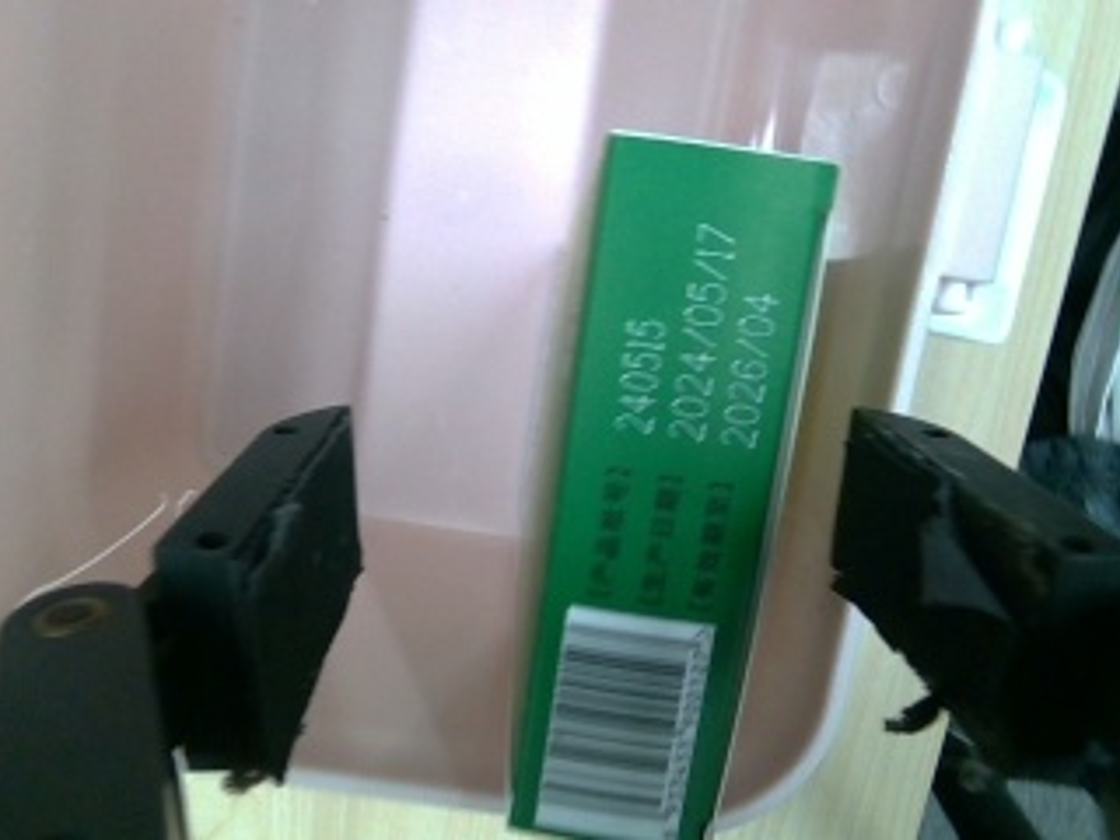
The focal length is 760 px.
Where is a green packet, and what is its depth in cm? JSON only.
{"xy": [708, 222], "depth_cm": 9.1}
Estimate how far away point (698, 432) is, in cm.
9.5
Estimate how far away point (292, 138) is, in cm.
22.4
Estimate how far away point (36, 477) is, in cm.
16.1
